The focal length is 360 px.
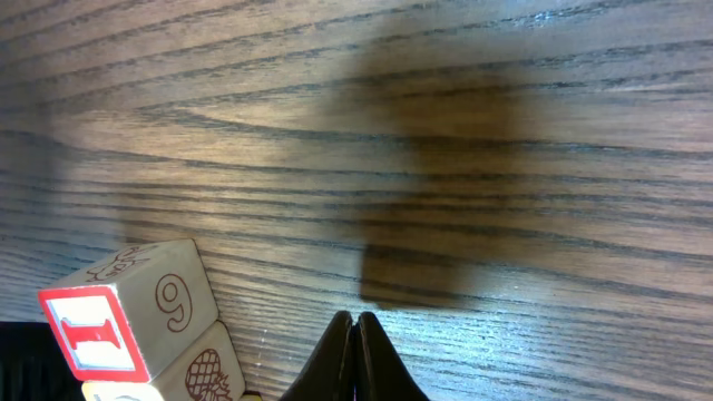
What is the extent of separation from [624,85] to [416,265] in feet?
0.202

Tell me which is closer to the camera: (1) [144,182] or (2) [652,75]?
(2) [652,75]

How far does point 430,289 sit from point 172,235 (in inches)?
3.32

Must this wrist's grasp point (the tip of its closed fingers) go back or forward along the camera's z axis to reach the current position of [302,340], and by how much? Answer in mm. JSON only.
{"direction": "forward", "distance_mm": 21}

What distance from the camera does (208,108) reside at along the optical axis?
10.1cm

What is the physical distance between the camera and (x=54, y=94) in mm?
115

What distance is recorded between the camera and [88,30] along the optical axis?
105 mm

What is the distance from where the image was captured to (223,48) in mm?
95

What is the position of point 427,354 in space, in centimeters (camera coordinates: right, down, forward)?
(2.2, 4.5, 10.5)

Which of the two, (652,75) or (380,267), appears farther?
(380,267)

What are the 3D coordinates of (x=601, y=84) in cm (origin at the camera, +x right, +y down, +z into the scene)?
(5.2, -2.4, 7.5)

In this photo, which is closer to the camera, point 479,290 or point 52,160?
point 479,290

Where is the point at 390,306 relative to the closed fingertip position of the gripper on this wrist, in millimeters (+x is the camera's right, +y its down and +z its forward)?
(11, -4, 9)

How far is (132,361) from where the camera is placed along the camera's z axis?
0.095m

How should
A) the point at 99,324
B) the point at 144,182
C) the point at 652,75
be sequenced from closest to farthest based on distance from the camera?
the point at 652,75 → the point at 99,324 → the point at 144,182

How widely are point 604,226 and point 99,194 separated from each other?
0.492ft

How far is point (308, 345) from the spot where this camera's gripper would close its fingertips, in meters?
0.029

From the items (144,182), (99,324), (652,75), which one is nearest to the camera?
(652,75)

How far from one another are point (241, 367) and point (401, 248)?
7.6cm

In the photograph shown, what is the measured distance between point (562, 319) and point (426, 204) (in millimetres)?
45

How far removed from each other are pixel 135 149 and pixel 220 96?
1.44 inches

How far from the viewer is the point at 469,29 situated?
7.8 centimetres

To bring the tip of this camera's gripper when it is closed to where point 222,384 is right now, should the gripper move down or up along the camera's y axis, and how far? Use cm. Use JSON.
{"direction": "down", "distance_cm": 2.6}

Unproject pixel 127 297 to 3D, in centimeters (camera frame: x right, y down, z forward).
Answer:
(-5.8, 2.5, 9.2)

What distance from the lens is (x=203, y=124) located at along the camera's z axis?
4.06 inches

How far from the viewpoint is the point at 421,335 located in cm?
10.4

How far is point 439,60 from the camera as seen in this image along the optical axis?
3.22 inches
